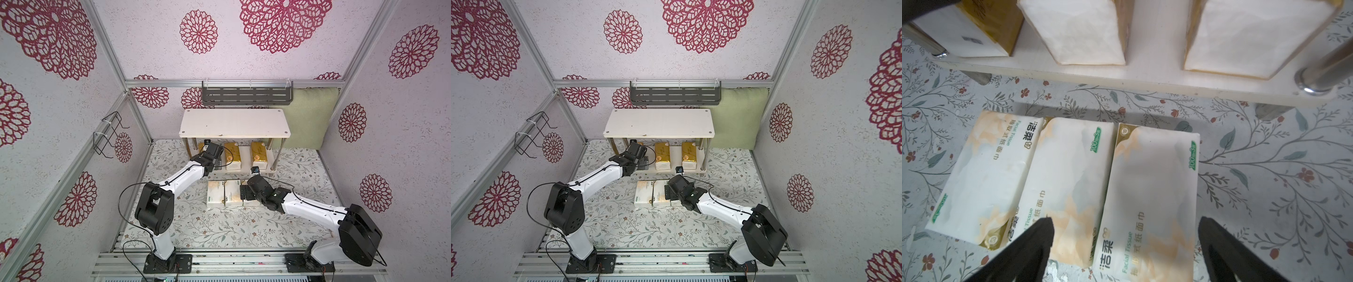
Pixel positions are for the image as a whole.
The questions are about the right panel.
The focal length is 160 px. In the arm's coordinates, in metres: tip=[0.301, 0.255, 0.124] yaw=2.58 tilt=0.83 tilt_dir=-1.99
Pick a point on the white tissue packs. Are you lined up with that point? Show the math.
White tissue packs: pixel (1153, 182)
Going straight down, the gripper lands at: (1134, 219)
Error right in the image ≈ 0.018 m
Error up in the image ≈ 0.030 m
Image right, in the arm's axes = (cos(yaw), sin(yaw)) = (cos(2.58), sin(2.58)) = (-0.846, 0.533)
Image up, in the arm's axes = (-sin(yaw), cos(yaw)) = (-0.533, -0.846)
Move = error right × image right + error up × image up = 0.018 × (-0.846, 0.533) + 0.030 × (-0.533, -0.846) = (-0.031, -0.016) m
Goal = tip + move = (0.301, 0.255) + (-0.031, -0.016) = (0.270, 0.239) m
Length of the move = √((-0.031)² + (-0.016)²) = 0.035 m
Lined up (within 0.02 m)? 0.035 ≥ 0.02, so no
